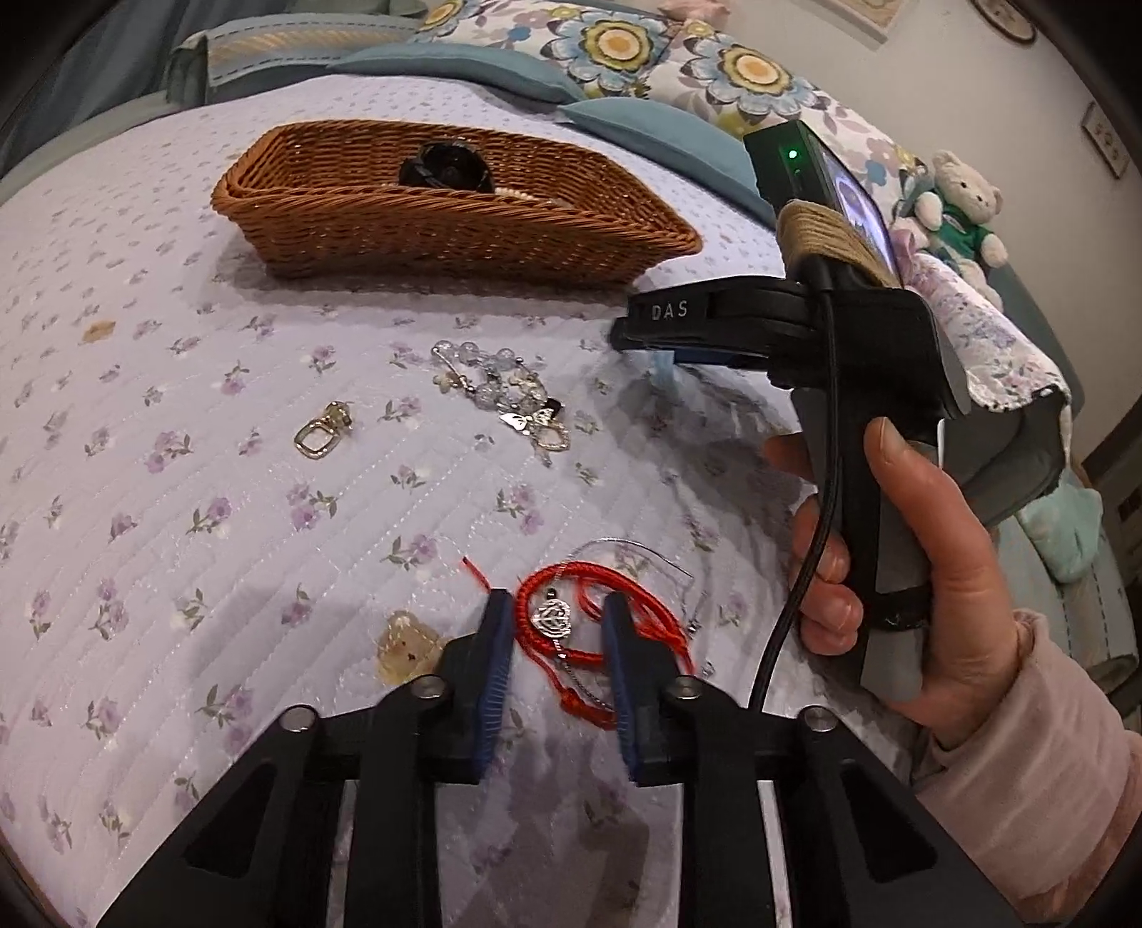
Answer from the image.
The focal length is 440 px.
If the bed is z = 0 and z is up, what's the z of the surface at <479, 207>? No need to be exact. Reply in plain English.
It's 6 cm up.
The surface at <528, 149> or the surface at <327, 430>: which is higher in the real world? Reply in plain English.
The surface at <528, 149> is higher.
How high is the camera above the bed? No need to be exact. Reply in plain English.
The camera is at 12 cm.
